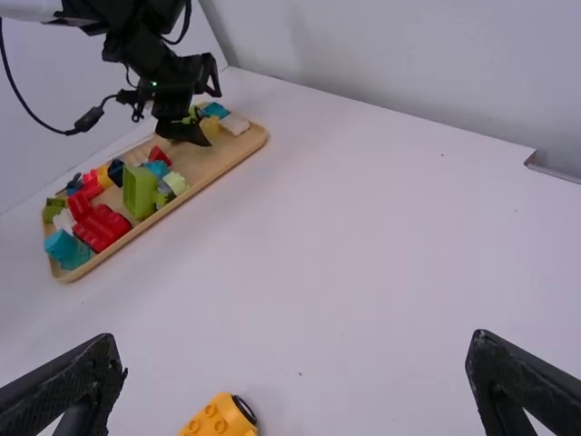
Vertical fingertip aim correction toward the paler yellow block @ (227,417) (wrist cam): down
the paler yellow block @ (227,417) side relative to gripper (left/right): left
tool tip to the paler yellow block @ (227,417) along axis (cm): 10.3
